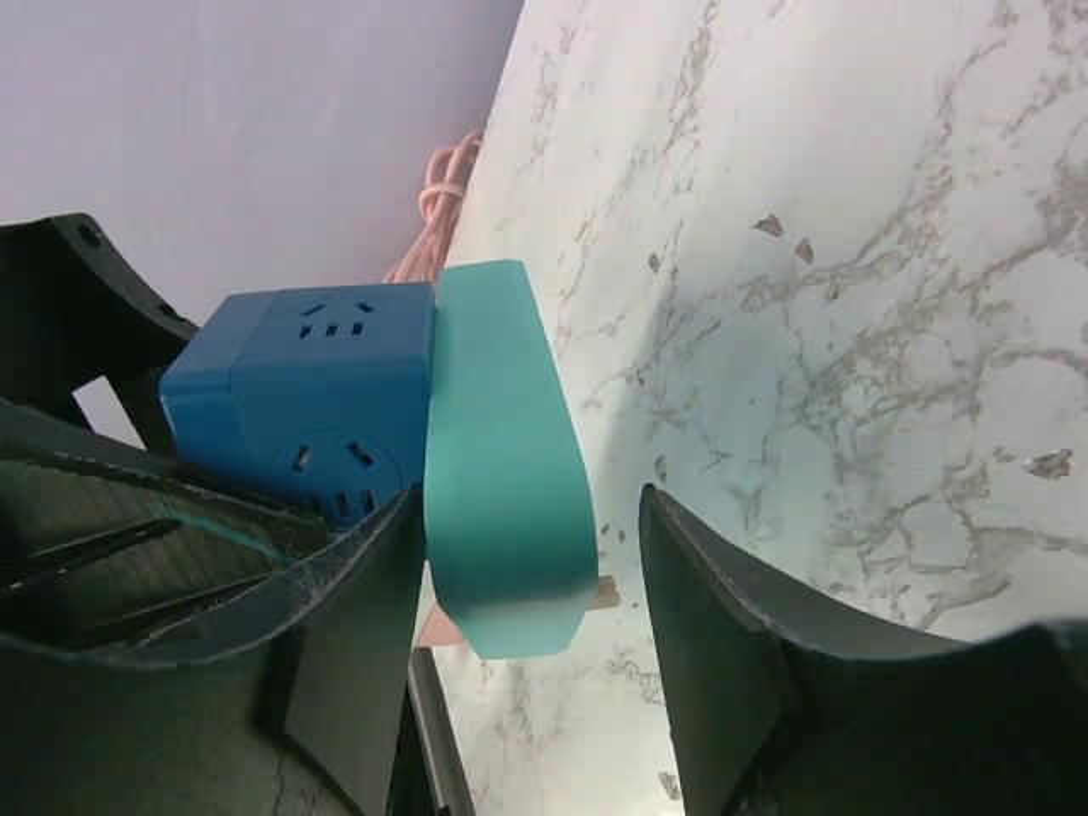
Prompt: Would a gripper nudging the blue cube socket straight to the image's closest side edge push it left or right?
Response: left

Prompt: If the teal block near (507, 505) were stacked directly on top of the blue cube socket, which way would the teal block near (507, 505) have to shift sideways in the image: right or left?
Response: left

